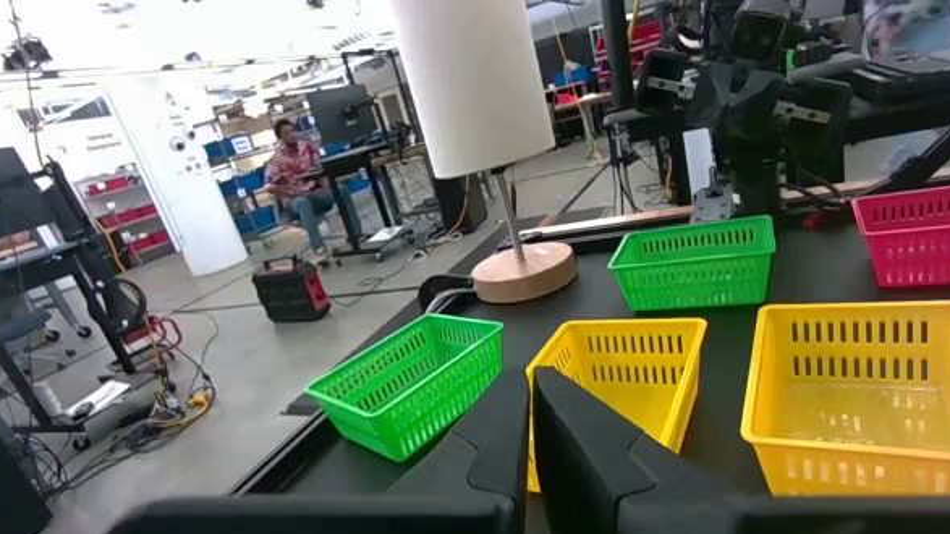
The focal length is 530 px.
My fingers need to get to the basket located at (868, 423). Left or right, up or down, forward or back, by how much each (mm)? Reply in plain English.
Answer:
244 mm right, 140 mm down and 198 mm forward, relative to the hand.
